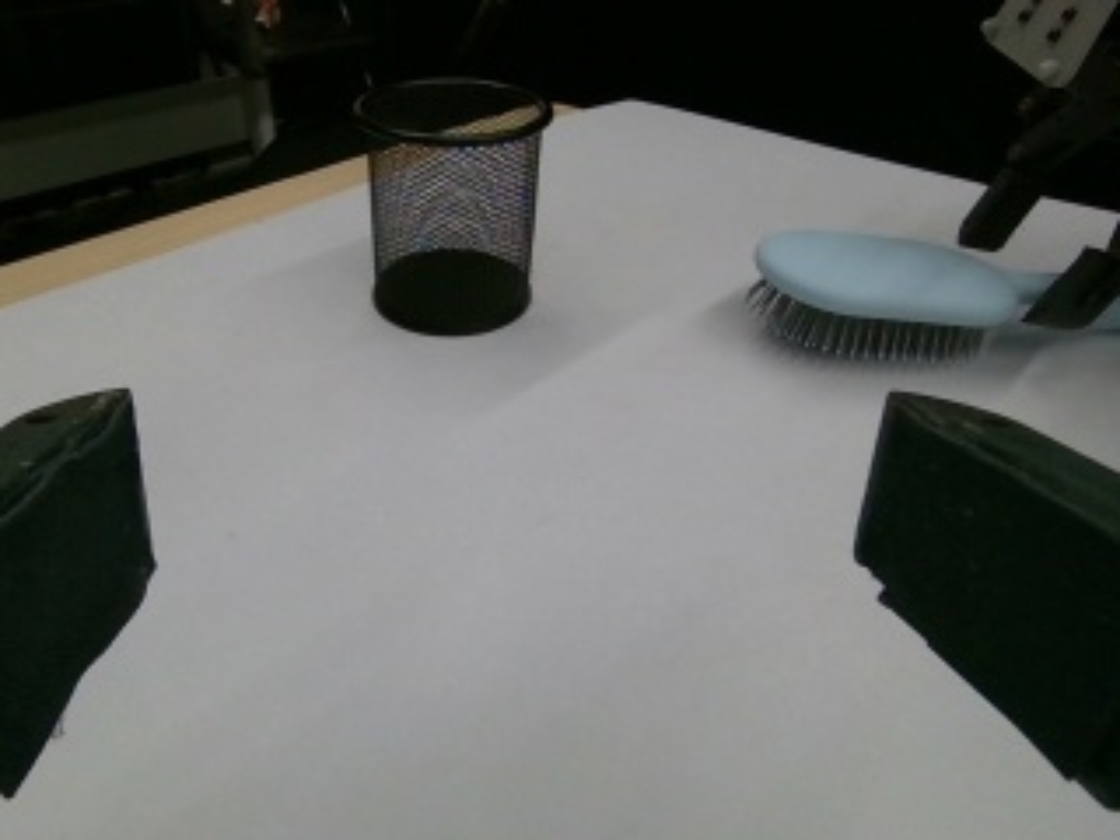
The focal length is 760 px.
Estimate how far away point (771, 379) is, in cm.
34.7
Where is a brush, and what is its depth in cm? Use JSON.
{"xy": [880, 299], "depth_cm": 33.6}
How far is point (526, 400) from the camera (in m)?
0.335
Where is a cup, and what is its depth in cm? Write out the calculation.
Location: (453, 257)
Edges: (453, 78), (453, 334)
Size in the image = 334 - 78 = 256 px
True size ≈ 12.8 cm
Depth = focal length × true size / size in the image = 760 × 12.8 / 256 = 38.0 cm
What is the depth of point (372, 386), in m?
0.343
